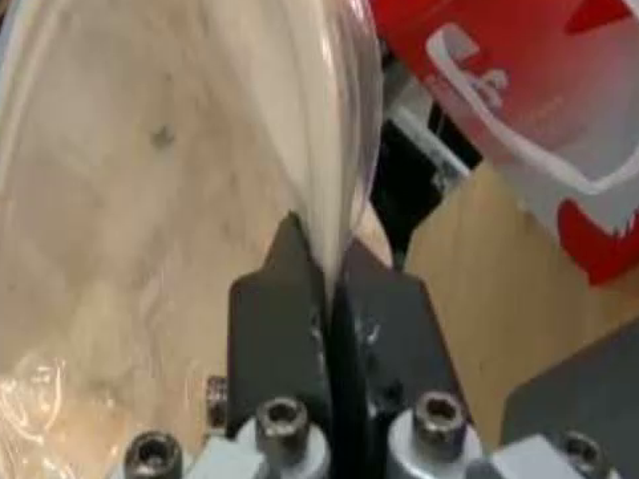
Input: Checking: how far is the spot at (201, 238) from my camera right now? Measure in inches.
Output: approximately 7.2 inches
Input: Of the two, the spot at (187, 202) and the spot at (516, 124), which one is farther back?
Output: the spot at (516, 124)
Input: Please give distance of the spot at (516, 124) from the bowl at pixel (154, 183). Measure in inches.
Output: approximately 13.2 inches
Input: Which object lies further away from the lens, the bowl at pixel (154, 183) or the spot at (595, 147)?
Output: the spot at (595, 147)
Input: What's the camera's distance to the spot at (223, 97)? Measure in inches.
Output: approximately 6.5 inches
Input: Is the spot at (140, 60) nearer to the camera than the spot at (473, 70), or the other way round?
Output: the spot at (140, 60)
